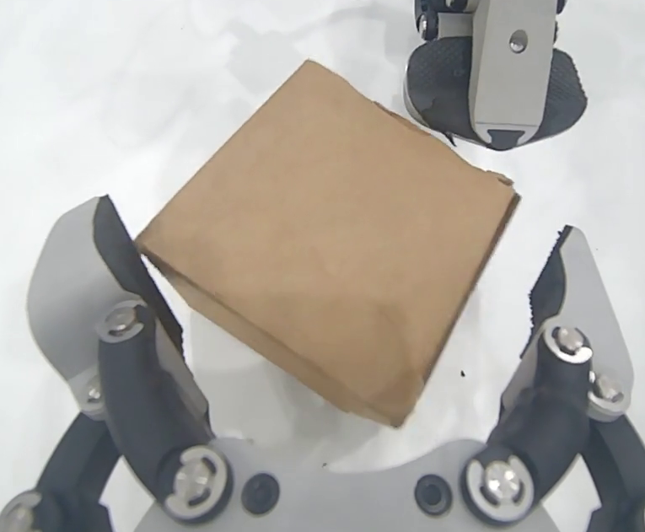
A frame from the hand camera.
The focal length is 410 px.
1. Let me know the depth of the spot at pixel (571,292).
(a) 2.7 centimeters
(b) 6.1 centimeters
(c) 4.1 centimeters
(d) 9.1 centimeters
(d)
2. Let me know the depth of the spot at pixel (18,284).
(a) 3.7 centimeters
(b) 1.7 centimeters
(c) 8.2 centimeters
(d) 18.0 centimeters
(d)
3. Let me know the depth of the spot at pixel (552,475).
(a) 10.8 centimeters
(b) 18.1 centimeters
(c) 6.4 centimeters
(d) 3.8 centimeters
(c)
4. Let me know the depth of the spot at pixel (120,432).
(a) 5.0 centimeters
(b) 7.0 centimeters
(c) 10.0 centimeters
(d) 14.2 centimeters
(b)
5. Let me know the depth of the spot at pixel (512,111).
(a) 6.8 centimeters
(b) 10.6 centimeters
(b)
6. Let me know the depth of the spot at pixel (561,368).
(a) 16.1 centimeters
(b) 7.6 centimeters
(b)
